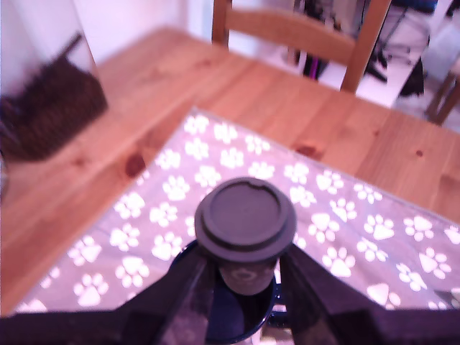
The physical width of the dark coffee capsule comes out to 3.0 cm.
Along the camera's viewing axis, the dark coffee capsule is 10.1 cm out.
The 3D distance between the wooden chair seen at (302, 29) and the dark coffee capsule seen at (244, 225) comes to 62.3 cm.
